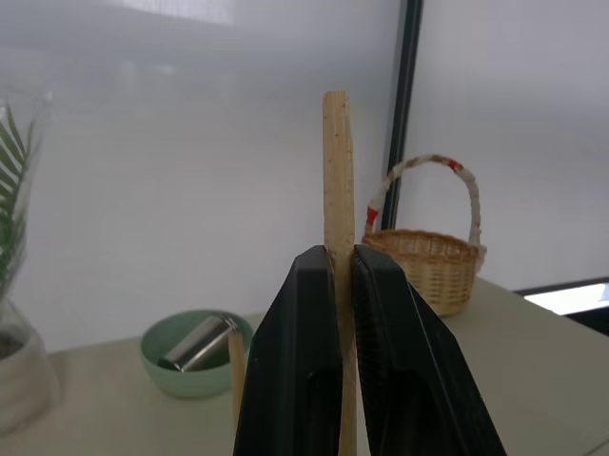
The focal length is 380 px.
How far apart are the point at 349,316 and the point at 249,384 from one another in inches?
1.51

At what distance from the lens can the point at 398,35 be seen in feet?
2.678

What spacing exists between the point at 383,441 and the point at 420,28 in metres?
0.940

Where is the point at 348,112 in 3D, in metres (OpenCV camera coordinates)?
(0.013, -0.033, 0.106)

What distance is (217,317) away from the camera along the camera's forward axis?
47.6 cm

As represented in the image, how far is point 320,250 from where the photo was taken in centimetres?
9.2

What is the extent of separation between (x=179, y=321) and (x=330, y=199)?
1.422 feet

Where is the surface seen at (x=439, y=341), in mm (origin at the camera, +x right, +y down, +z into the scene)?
(24, 19, 65)

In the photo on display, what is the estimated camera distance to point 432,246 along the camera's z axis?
2.372 ft

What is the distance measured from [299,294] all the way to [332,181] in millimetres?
41

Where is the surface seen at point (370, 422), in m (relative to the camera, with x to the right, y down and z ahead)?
(0.013, 0.036, 0.069)

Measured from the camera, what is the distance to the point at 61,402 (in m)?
0.406

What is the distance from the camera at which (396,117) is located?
86.4cm

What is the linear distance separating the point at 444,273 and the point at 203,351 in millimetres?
370

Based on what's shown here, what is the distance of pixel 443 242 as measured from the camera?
71.3 centimetres

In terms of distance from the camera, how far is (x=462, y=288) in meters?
0.603

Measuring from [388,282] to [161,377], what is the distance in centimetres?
40.8

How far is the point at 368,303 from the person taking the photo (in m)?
0.072
